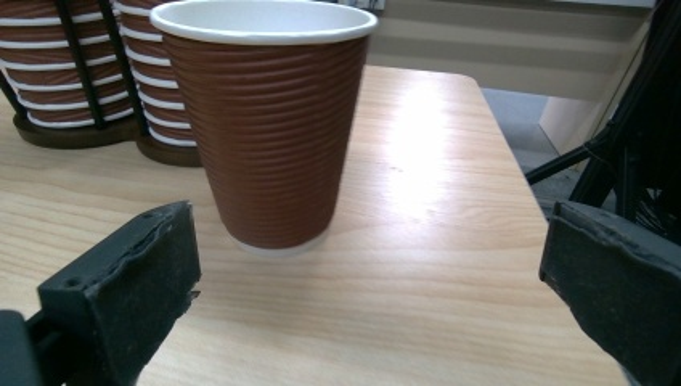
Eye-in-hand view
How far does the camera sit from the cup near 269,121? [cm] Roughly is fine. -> About 13cm
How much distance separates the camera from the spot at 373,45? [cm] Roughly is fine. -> About 155cm
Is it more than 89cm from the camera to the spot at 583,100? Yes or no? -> Yes
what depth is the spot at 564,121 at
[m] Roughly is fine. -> About 1.81m
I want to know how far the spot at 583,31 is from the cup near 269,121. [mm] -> About 1705mm
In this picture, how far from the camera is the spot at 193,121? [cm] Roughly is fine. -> About 14cm
